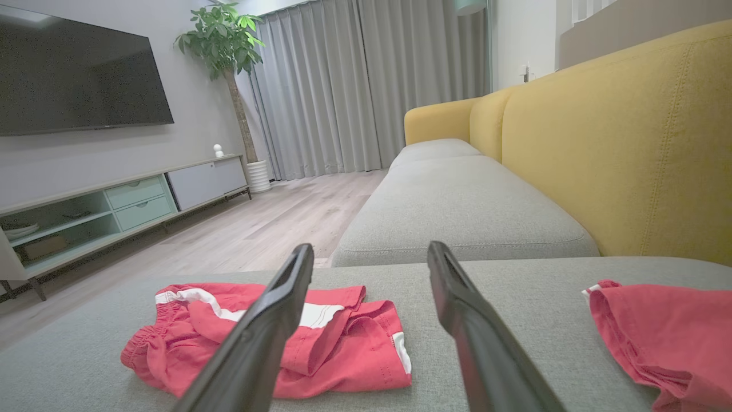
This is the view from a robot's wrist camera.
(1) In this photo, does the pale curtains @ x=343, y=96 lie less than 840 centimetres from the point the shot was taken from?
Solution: Yep.
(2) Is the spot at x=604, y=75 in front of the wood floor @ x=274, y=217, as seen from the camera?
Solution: Yep.
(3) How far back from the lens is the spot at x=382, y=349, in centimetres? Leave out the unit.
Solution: 24.5
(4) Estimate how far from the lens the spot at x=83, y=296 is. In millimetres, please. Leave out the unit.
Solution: 1405
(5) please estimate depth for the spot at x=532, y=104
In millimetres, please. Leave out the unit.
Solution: 960
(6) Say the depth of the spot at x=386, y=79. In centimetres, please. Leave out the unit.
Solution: 330.8
